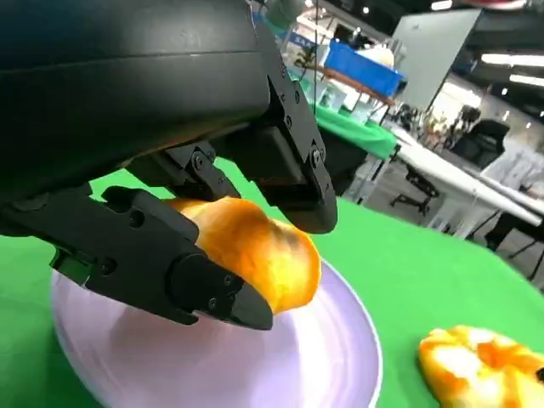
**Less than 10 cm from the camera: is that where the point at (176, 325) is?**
No

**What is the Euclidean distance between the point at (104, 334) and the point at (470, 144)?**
It comes to 360.9 cm.

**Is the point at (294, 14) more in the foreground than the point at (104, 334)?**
No

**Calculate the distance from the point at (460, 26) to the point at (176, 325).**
About 135.0 cm, straight-line.

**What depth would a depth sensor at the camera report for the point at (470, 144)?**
Somewhere near 315.0 cm.

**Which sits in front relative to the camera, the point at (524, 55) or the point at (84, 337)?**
Going with the point at (84, 337).

